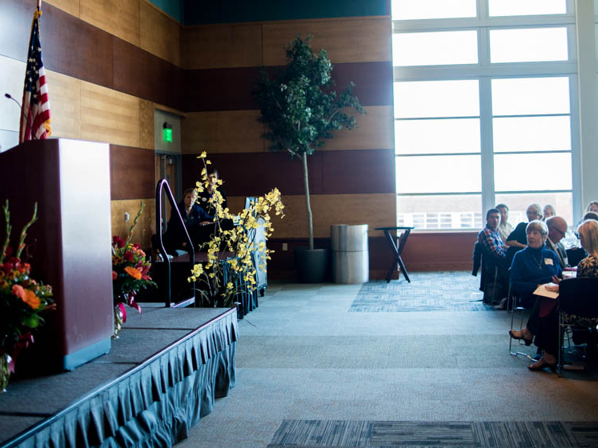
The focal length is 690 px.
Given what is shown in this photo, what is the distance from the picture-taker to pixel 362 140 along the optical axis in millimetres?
11555

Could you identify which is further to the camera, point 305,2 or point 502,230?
point 305,2

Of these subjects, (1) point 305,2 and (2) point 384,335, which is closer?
(2) point 384,335

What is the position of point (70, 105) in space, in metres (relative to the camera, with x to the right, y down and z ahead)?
(-2.59, -1.35, 7.72)

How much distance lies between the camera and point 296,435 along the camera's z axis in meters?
3.75

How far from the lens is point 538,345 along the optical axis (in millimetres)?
5239

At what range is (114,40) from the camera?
29.1 ft

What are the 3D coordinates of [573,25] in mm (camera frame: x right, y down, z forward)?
(4710, -3422, 12205)

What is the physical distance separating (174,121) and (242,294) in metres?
4.37

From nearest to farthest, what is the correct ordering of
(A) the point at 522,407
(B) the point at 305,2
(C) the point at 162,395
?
(C) the point at 162,395, (A) the point at 522,407, (B) the point at 305,2

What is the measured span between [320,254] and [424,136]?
10.1ft

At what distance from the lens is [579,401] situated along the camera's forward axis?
4.34m

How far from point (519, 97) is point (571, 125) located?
1021mm

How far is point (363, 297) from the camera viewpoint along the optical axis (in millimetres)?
9228

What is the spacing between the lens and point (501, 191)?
1235cm

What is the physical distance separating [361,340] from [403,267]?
4.72 m

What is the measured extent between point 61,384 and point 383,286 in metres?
8.02

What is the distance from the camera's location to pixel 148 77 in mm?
10000

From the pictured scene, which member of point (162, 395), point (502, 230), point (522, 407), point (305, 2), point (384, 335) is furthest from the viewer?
point (305, 2)

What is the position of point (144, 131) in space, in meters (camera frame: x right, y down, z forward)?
(-2.20, -1.32, 9.75)

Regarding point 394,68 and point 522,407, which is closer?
point 522,407

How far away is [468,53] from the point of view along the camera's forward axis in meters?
12.3

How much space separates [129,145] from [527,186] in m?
7.03
